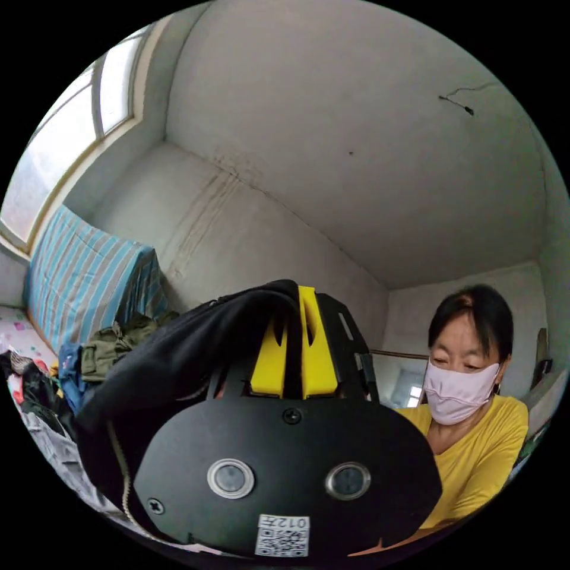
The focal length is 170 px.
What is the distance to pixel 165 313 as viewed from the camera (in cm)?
124.0

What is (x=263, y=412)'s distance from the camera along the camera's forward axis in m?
0.047

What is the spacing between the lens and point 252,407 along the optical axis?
4.8cm

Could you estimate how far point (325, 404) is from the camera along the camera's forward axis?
0.164 ft

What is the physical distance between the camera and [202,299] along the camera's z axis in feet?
5.590

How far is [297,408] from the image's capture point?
1.93 inches
